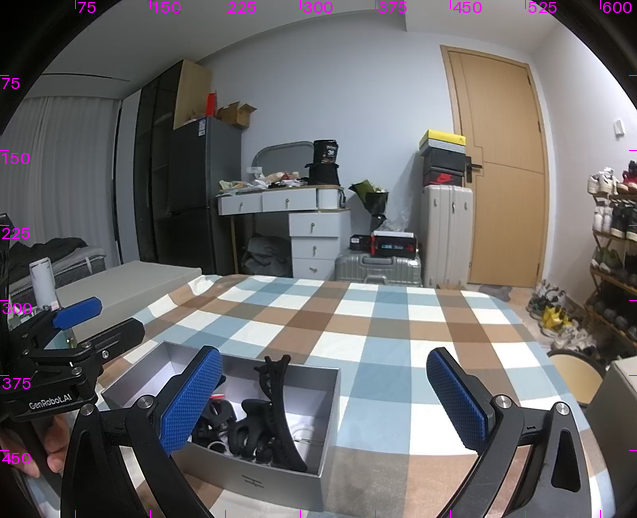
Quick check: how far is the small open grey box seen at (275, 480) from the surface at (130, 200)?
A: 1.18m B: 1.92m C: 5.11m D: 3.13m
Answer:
D
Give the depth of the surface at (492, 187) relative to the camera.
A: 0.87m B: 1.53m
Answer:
B
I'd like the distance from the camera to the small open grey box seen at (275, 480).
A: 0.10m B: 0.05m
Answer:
A
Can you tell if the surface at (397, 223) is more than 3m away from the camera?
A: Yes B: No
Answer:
B
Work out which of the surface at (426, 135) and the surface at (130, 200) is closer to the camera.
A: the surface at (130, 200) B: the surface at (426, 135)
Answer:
B
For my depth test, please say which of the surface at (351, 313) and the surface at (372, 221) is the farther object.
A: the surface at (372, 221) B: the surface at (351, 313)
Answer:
A
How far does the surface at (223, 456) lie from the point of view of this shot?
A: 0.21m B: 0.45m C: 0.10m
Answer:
C
